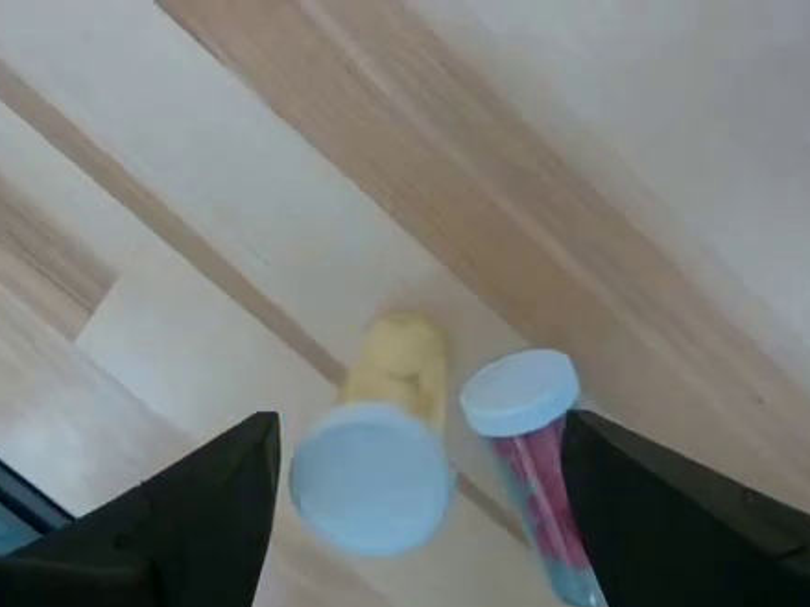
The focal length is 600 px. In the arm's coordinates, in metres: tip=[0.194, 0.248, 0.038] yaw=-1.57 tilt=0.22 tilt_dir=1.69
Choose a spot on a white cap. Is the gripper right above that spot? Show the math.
White cap: at (521, 393)
Spot straight below the gripper: (427, 436)
Offset right in the picture ≈ 0.017 m
Offset up in the picture ≈ -0.002 m
Picture right, in the arm's axes = (cos(yaw), sin(yaw)) = (cos(-1.57), sin(-1.57)) = (0.001, -1.000)
Picture up, in the arm's axes = (-sin(yaw), cos(yaw)) = (1.000, 0.001)
Move = offset right · picture right + offset up · picture up = 0.017 · (0.001, -1.000) + (-0.002) · (1.000, 0.001) = (-0.002, -0.017) m
Goal = tip + move = (0.194, 0.248) + (-0.002, -0.017) = (0.192, 0.231) m
Distance to move = √((-0.002)² + (-0.017)²) = 0.017 m
Lined up (within 0.02 m)? 0.017 < 0.02, so yes
